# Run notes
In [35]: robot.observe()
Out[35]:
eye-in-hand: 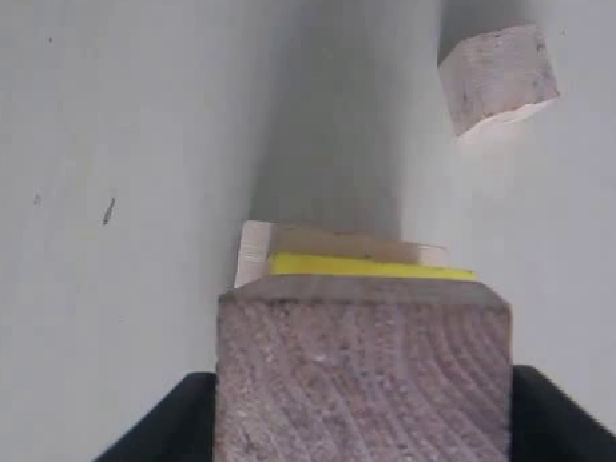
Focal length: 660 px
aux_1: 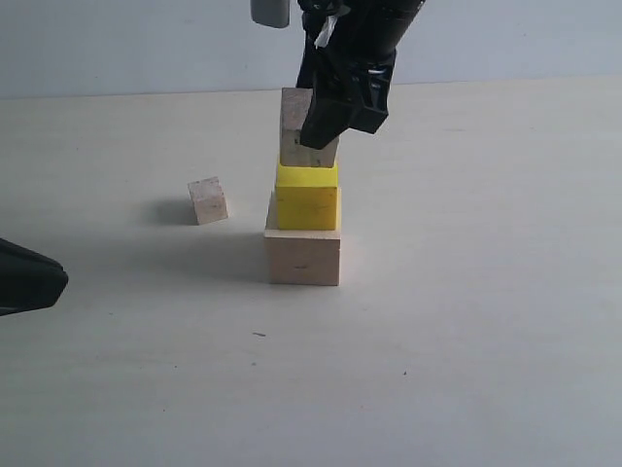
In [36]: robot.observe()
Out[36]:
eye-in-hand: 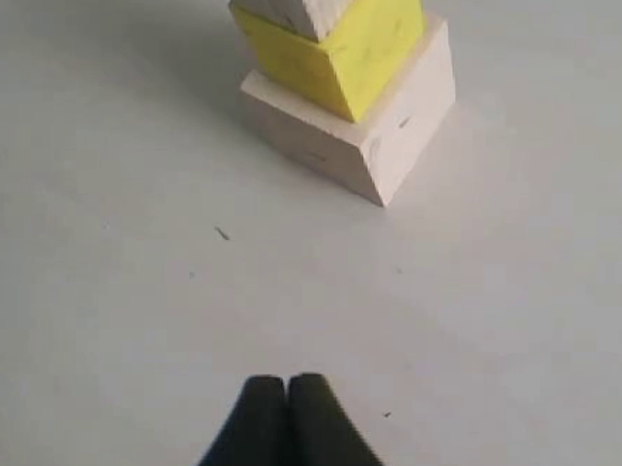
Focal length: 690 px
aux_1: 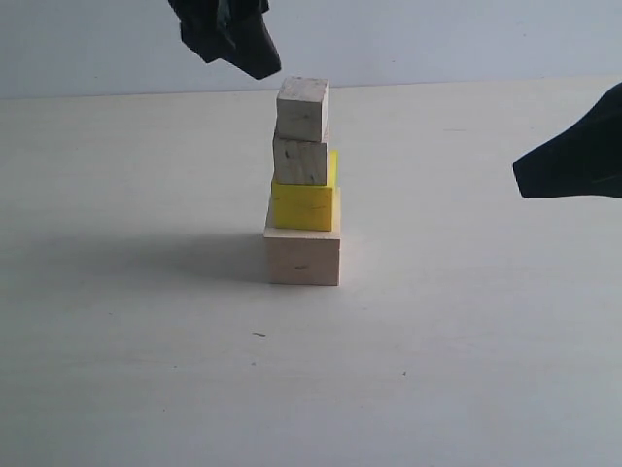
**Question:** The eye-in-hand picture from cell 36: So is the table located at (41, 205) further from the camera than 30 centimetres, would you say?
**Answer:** Yes

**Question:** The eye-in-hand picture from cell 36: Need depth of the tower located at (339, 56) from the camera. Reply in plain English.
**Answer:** Depth: 30.5 centimetres.

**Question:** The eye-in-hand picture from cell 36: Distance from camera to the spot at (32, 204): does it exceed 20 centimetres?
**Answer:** Yes

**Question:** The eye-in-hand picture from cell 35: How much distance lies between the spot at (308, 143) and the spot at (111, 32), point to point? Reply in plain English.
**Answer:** I'd say 11.1 centimetres.

